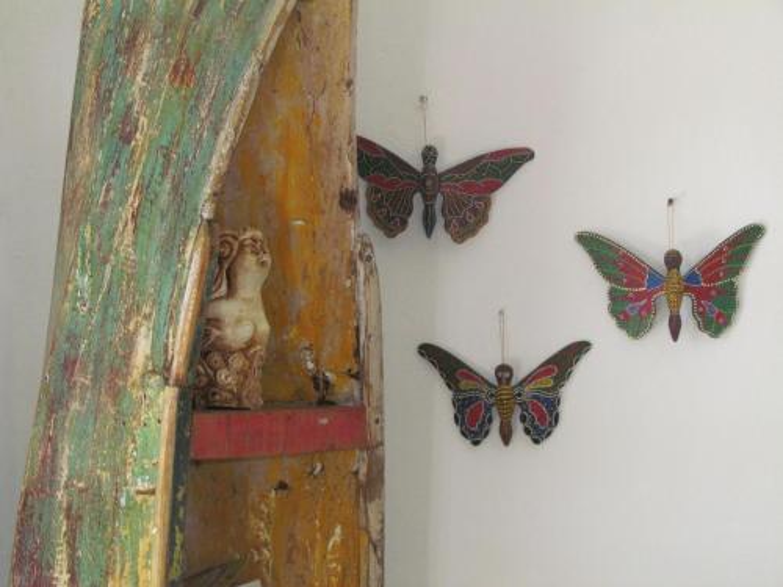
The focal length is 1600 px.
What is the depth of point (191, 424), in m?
1.665
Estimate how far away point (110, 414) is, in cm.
169.4
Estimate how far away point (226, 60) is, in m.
1.728
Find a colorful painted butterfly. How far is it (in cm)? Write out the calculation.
Pixel: (674, 285)
Edge pixels: (609, 285), (735, 280)
Size in the image = √((735 - 609)² + (285 - 280)²) = 126 px
True size ≈ 18.0 cm
Depth = focal length × true size / size in the image = 1600 × 18.0 / 126 = 228.6 cm
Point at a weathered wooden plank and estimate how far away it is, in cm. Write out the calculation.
Pixel: (277, 432)
Edge pixels: (193, 437), (365, 426)
Size in the image = √((365 - 193)² + (437 - 426)²) = 172 px
True size ≈ 19.0 cm
Depth = focal length × true size / size in the image = 1600 × 19.0 / 172 = 176.7 cm
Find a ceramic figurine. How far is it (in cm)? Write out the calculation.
Pixel: (235, 324)
Edge pixels: (226, 407), (246, 229)
Size in the image = √((246 - 226)² + (407 - 229)²) = 179 px
True size ≈ 20.2 cm
Depth = focal length × true size / size in the image = 1600 × 20.2 / 179 = 180.6 cm
